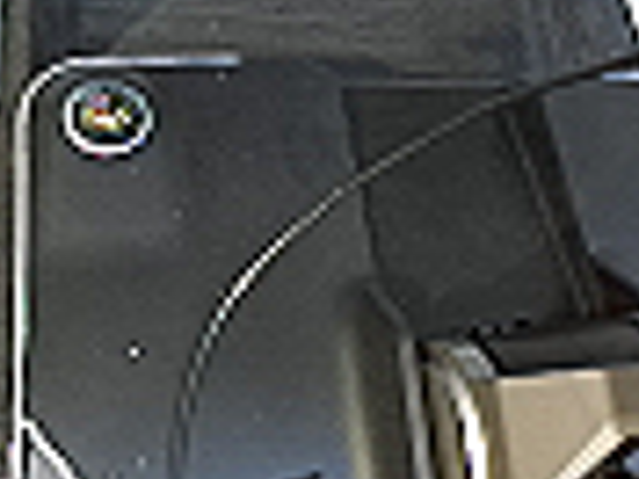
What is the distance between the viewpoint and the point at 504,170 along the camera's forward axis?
1.879 ft

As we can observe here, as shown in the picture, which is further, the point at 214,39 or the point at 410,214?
the point at 214,39

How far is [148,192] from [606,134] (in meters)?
0.403

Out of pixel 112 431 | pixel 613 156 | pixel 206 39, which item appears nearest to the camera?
pixel 112 431

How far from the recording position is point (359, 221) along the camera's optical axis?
18.93 inches

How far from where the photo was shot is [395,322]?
421 millimetres

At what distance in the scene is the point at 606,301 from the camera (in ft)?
1.659

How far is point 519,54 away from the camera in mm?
919

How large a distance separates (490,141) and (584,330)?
0.231 meters

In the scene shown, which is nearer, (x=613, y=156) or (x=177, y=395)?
(x=177, y=395)

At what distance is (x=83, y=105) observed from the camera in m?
0.448

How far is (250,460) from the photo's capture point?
404 millimetres

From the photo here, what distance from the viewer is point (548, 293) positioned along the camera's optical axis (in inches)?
20.65

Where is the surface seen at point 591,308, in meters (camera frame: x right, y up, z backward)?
(0.223, -0.057, -0.512)

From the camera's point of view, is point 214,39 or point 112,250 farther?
point 214,39

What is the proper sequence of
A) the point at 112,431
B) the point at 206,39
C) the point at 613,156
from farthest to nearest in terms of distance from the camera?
the point at 206,39, the point at 613,156, the point at 112,431

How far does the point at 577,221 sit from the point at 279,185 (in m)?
0.254

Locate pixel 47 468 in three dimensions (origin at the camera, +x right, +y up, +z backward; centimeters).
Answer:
(-14.9, -12.7, -38.5)

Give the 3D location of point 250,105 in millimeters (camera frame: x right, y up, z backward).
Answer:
(-50, 101, -496)

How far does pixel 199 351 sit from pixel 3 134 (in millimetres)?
425

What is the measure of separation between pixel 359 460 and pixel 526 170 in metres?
0.308

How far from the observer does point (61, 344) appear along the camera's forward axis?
0.405 meters

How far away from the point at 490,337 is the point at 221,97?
26.0cm
